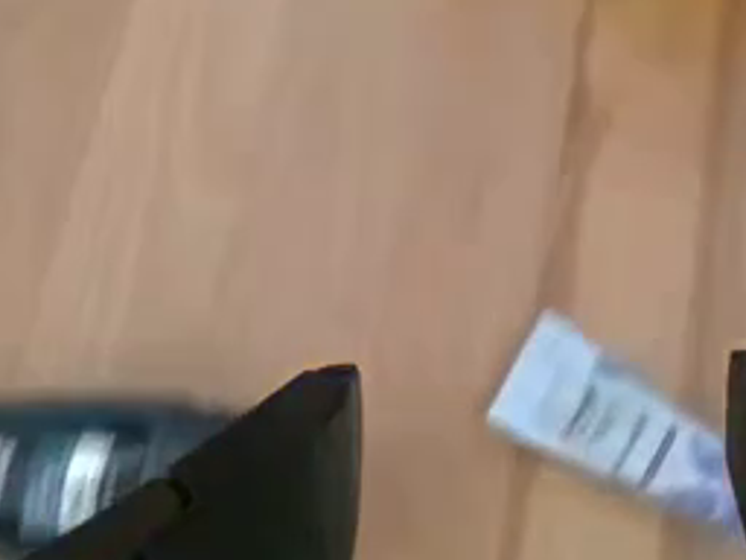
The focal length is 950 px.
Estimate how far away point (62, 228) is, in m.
0.27
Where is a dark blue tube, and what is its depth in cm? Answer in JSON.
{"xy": [50, 471], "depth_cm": 21.8}
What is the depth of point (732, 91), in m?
0.32
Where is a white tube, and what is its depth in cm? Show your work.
Position in the image: (604, 427)
Endpoints: (610, 483), (657, 389)
Size in the image = √((657 - 610)² + (483 - 389)²) = 105 px
Actual size ≈ 2.9 cm
Distance from the camera = focal length · actual size / size in the image = 950 · 2.9 / 105 = 26.2 cm
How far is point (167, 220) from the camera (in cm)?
27.3
